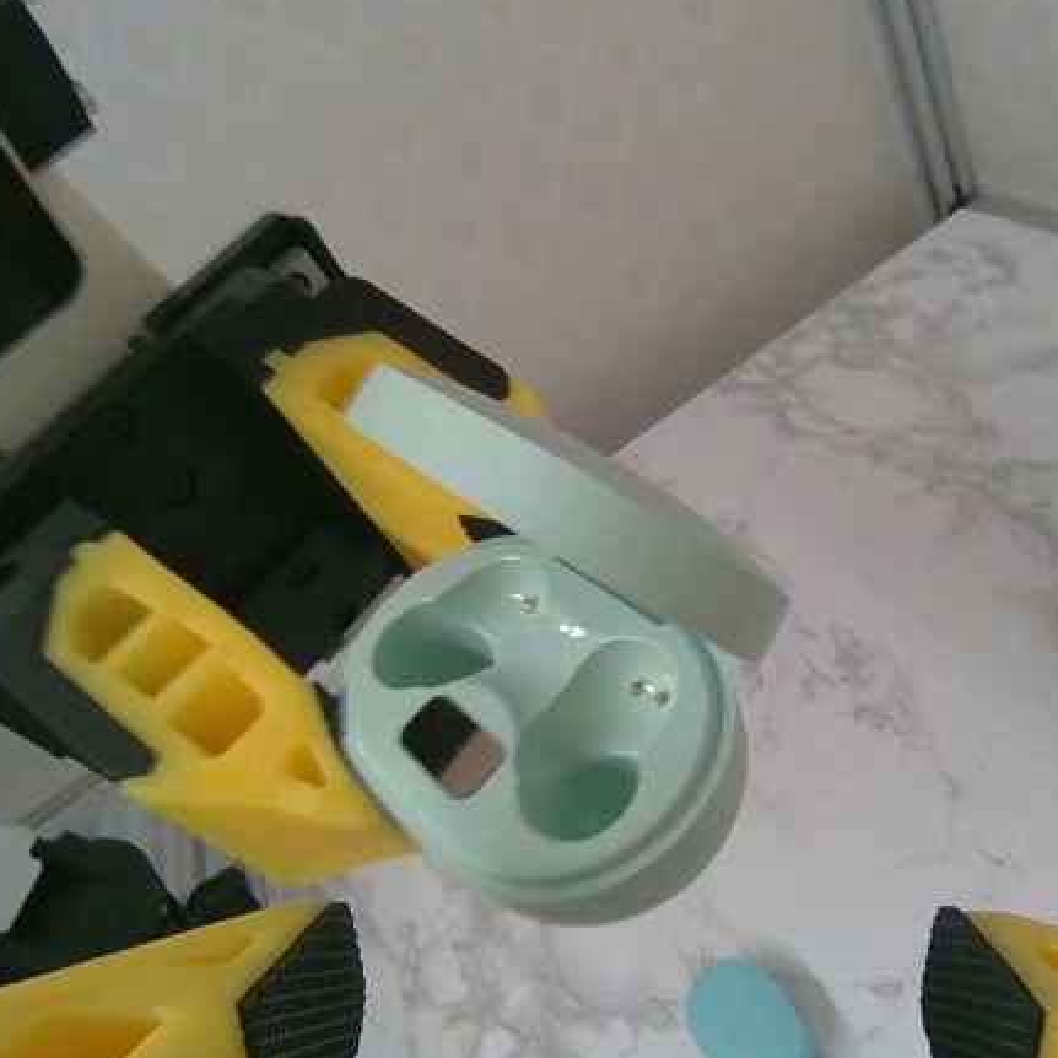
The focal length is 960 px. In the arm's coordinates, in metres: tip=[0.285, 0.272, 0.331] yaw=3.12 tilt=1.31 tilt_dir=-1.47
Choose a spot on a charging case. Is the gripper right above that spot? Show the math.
Charging case: at (543, 715)
Spot straight below the gripper: below the picture
Offset right in the picture ~ -0.012 m
Offset up in the picture ~ 0.027 m
Picture right, in the arm's axes = (cos(yaw), sin(yaw)) = (cos(3.12), sin(3.12)) = (-1.000, 0.022)
Picture up, in the arm's axes = (-sin(yaw), cos(yaw)) = (-0.022, -1.000)
Move = offset right * picture right + offset up * picture up = -0.012 * (-1.000, 0.022) + 0.027 * (-0.022, -1.000) = (0.011, -0.027) m
New position = tip + move = (0.285, 0.272) + (0.011, -0.027) = (0.296, 0.245) m
Distance to move = sqrt(0.011**2 + (-0.027)**2) = 0.029 m
Lined up (within 0.02 m)? 0.029 >= 0.02, so no
